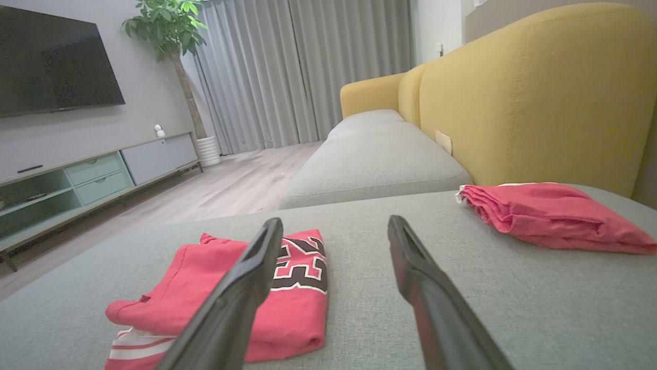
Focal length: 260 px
Find the distance between the garment seen at column 288, row 289 and the camera. Measure in feet.
Answer: The garment seen at column 288, row 289 has a depth from the camera of 0.8 feet.
Tell me how far into the scene the point at column 226, row 129 sits, measured from the camera. Measure in feet.
Answer: From where the picture was taken, the point at column 226, row 129 is about 13.7 feet away.
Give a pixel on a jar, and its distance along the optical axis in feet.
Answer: I can't spot any jar.
